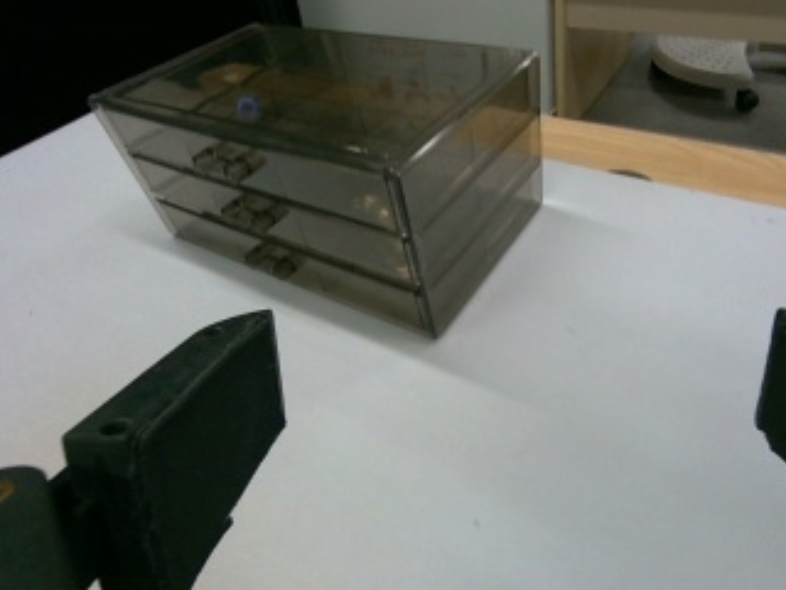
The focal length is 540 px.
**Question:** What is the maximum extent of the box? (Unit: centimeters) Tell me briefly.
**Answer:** 26.4 cm or so.

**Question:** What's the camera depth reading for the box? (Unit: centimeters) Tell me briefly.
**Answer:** It's roughly 23.3 cm from the lens.

